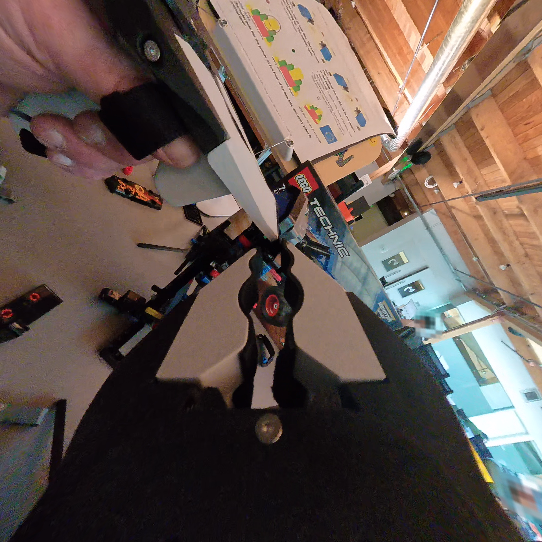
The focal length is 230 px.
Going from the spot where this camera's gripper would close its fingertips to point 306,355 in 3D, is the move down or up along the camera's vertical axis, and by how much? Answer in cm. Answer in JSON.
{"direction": "down", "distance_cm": 4.1}

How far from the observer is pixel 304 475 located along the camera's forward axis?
43mm

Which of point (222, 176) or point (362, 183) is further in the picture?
point (362, 183)

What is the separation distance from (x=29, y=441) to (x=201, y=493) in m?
0.154

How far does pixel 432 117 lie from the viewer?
11.766 feet

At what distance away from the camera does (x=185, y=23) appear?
0.103 metres

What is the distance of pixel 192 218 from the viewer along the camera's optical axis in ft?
1.140

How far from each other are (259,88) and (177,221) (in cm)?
22.7

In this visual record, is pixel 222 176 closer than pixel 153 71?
No

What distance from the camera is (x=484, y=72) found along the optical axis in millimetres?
2389

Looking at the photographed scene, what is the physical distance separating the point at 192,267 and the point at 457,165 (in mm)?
5861

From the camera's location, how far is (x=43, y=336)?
148mm

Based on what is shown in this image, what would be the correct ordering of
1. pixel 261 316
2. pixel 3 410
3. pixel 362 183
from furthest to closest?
pixel 362 183, pixel 261 316, pixel 3 410

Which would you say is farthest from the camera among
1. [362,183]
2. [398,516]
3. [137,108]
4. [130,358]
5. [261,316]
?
[362,183]

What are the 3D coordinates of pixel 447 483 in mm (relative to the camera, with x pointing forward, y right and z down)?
(42, 33, 39)

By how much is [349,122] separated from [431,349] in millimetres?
3109

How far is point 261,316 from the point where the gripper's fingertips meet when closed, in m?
0.238

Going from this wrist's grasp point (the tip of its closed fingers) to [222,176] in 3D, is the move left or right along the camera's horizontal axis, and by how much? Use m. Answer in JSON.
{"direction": "left", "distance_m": 0.025}

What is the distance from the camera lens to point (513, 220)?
4160 millimetres

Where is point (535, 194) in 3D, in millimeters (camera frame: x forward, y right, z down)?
(3188, 3707, -1071)

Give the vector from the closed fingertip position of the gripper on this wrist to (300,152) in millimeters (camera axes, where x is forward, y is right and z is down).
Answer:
(201, 46, -169)

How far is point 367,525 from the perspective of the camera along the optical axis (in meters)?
0.038

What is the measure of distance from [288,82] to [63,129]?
0.368 metres

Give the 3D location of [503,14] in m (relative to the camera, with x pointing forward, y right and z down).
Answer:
(2.206, 2.253, -2.486)

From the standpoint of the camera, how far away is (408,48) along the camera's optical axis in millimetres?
4149

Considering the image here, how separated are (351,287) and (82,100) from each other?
12.20 inches

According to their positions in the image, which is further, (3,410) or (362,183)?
(362,183)
